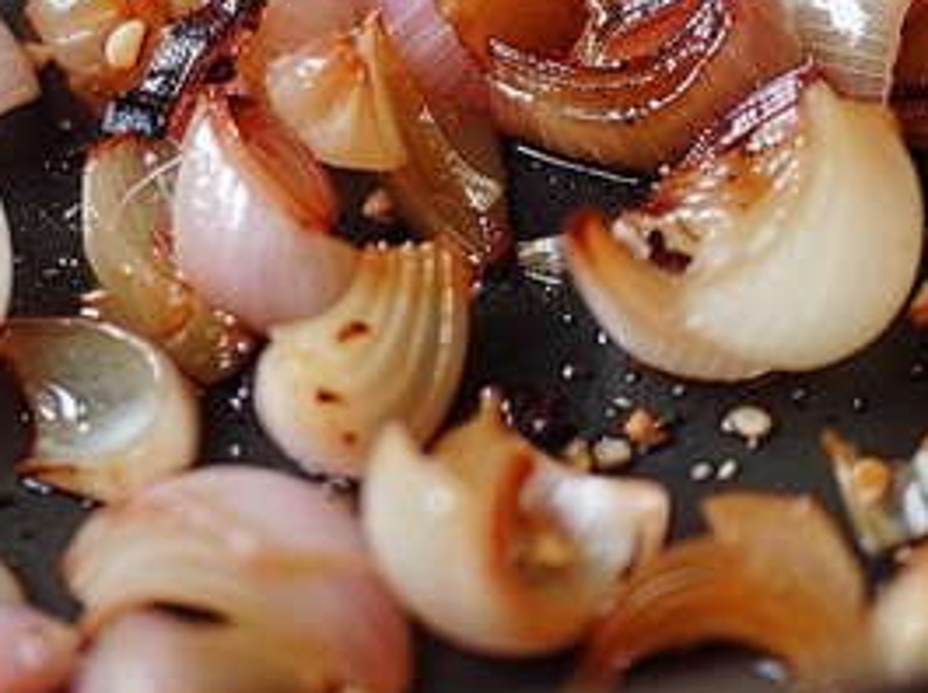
Q: Width across the translucent onion slice located at (761, 239), please.
A: 2.4 cm
Q: So how far away from us is the translucent onion slice located at (761, 239) in this picture?
A: 39.1 cm
